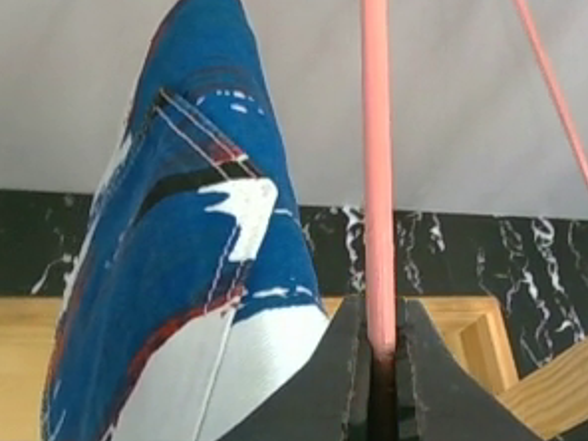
How much more depth does the spot at pixel (541, 225) have than the spot at pixel (225, 171)?
1. 2508 millimetres 2. 5129 millimetres 3. 600 millimetres 4. 1226 millimetres
=> 3
How much more depth does the spot at pixel (404, 144) have than the spot at pixel (130, 56)?
1. 88 millimetres 2. 130 millimetres
=> 2
How much more depth does the spot at pixel (72, 247) have than the blue trousers at (179, 281)?
1. 452 millimetres 2. 302 millimetres
=> 1
